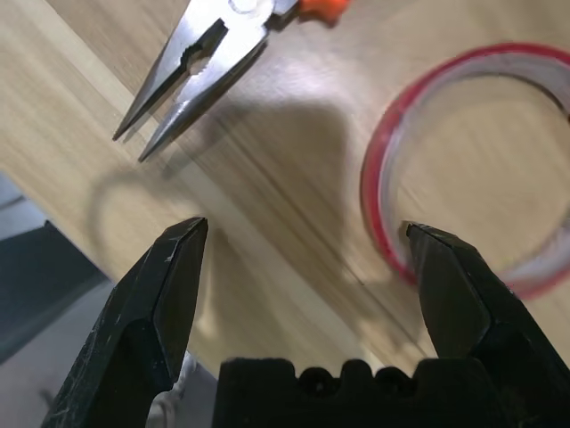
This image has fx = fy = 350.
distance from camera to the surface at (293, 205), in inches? 4.8 in
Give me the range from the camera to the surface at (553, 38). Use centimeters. 11.1 cm
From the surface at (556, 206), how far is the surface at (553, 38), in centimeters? 5.4 cm
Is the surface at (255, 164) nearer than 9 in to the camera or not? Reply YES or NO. YES
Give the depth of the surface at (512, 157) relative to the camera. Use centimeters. 11.7 cm
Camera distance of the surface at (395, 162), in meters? 0.117 m
